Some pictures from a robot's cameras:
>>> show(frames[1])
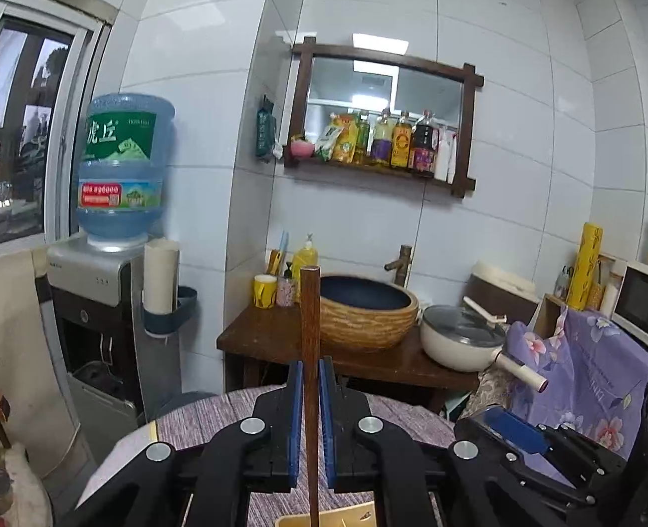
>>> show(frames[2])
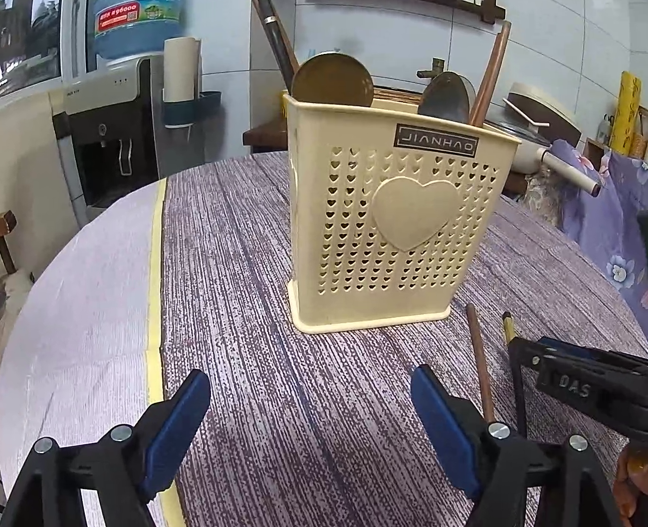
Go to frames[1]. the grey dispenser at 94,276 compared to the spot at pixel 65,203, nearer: grey dispenser at 94,276
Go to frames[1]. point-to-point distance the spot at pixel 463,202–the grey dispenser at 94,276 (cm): 126
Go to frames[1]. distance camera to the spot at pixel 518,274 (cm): 115
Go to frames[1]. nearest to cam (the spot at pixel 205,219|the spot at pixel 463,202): spot at pixel 205,219
